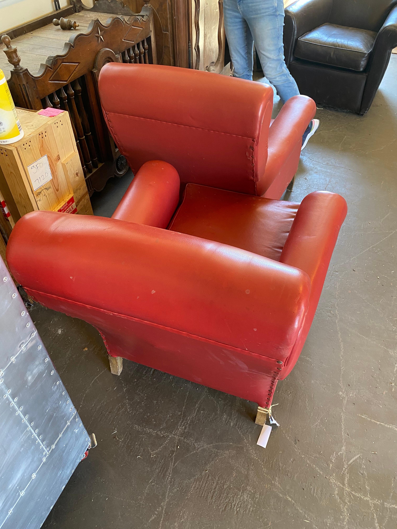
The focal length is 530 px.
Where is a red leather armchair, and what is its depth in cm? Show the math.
Pixel: (187, 277)
Opposite edges: (7, 256), (319, 291)
Size in the image = √((319 - 7)² + (291 - 256)²) = 314 px
Actual size ≈ 85.2 cm
Depth = focal length × actual size / size in the image = 530 × 85.2 / 314 = 143.8 cm
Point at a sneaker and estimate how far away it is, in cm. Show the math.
Pixel: (309, 132)
Opposite edges: (300, 150), (316, 119)
Size in the image = √((316 - 300)² + (150 - 119)²) = 35 px
Actual size ≈ 20.8 cm
Depth = focal length × actual size / size in the image = 530 × 20.8 / 35 = 315.0 cm
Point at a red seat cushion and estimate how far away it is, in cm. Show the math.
Pixel: (235, 219)
Opposite edges: (179, 209), (289, 230)
Size in the image = √((289 - 179)² + (230 - 209)²) = 112 px
Actual size ≈ 43.5 cm
Depth = focal length × actual size / size in the image = 530 × 43.5 / 112 = 205.8 cm
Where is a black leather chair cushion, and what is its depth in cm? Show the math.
Pixel: (337, 46)
Opposite edges: (297, 45), (373, 46)
Size in the image = √((373 - 297)² + (46 - 45)²) = 76 px
Actual size ≈ 50.0 cm
Depth = focal length × actual size / size in the image = 530 × 50.0 / 76 = 348.7 cm
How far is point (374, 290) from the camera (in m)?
2.40
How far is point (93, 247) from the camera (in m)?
1.41
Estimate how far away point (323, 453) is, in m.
1.89
